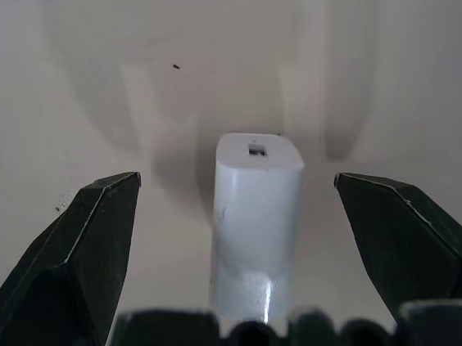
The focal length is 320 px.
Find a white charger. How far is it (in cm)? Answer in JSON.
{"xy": [256, 215], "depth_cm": 8.7}
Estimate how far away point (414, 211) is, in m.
0.069
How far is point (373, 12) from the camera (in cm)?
10.2
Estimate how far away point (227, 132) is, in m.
0.116
